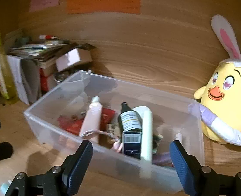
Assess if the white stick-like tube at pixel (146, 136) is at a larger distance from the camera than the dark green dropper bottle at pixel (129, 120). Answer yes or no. No
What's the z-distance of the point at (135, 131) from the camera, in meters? 0.200
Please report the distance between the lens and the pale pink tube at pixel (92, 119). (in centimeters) 23.4
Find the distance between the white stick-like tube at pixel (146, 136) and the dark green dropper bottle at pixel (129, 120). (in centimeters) 4.6
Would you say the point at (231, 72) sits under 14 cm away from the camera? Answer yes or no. No
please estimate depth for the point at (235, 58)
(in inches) 7.6
